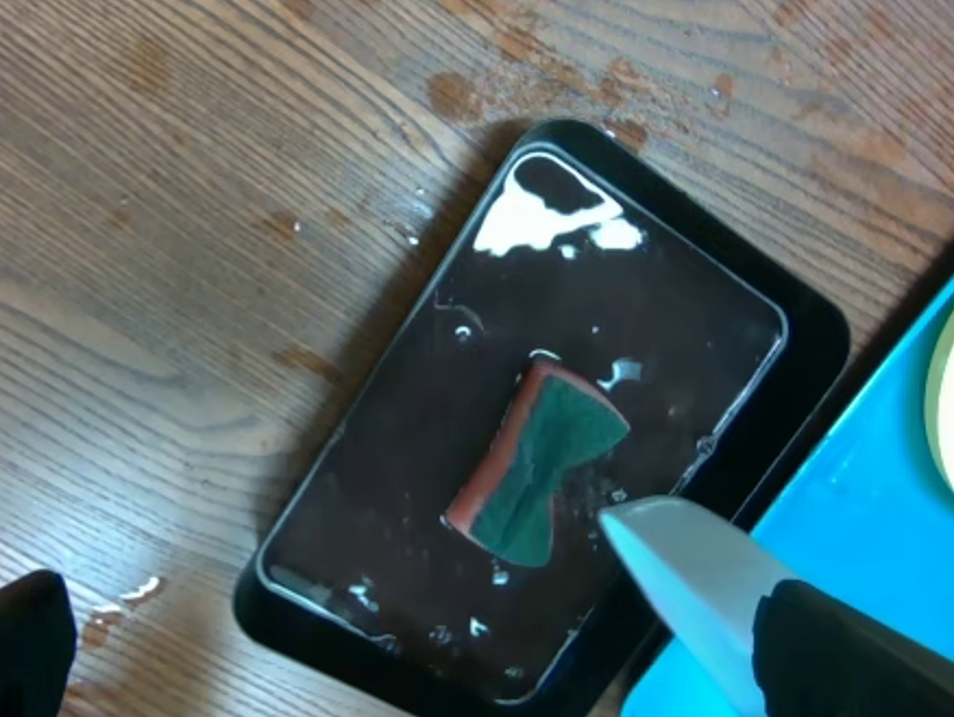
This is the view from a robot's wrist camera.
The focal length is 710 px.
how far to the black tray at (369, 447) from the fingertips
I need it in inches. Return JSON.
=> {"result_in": 9.9}
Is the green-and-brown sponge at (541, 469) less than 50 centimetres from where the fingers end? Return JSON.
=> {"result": true}
